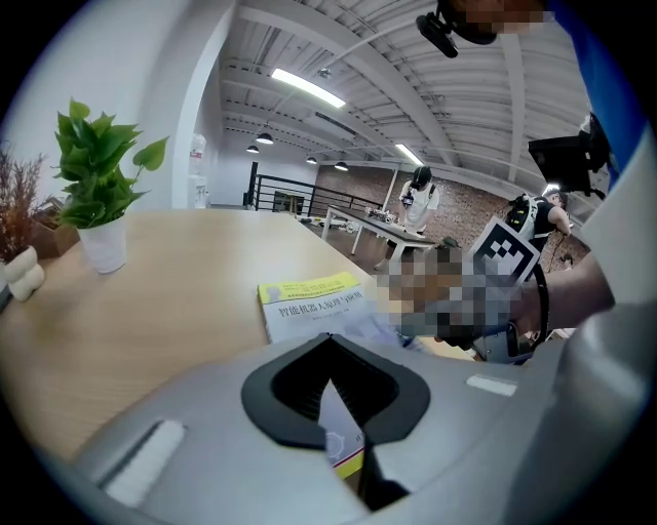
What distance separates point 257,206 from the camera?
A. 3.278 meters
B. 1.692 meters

A.

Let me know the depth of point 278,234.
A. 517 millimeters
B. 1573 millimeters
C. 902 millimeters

A.

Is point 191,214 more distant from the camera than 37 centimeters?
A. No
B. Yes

B.

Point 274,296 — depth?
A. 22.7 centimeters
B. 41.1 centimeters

A.

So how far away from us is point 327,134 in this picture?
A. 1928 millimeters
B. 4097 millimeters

B.

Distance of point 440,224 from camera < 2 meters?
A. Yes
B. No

B.

